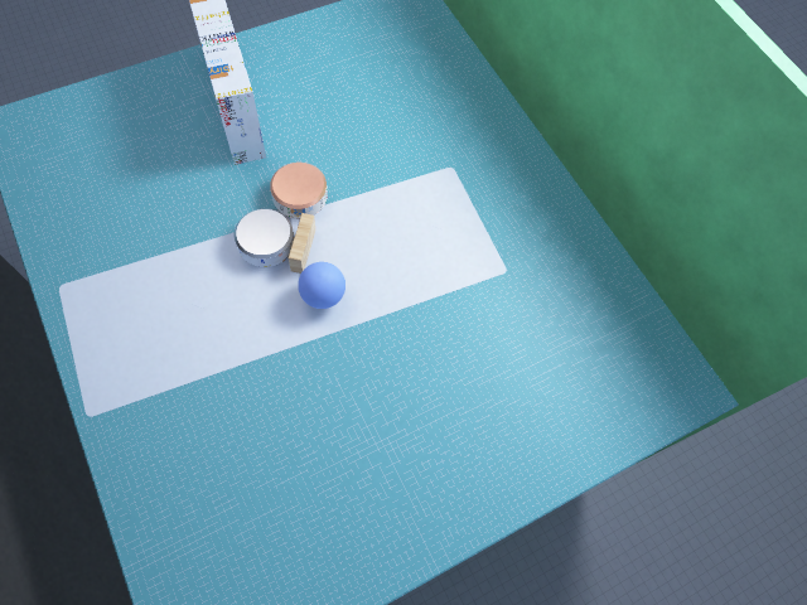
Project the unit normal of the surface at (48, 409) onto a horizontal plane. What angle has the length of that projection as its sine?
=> 90°
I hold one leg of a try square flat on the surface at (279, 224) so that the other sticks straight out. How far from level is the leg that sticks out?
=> 89°
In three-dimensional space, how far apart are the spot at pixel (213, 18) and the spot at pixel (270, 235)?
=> 33.4 cm
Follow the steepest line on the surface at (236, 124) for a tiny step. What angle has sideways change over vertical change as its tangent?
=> 0°
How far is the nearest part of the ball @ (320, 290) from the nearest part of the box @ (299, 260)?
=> 1.3 cm
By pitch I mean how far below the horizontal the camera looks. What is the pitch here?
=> 65°
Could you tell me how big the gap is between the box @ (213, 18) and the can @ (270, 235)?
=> 11.1 cm
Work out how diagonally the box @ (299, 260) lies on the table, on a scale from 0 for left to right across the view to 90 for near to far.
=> 79°
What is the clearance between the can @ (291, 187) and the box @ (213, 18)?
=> 5.0 cm
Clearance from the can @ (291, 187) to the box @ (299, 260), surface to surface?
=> 1.4 cm
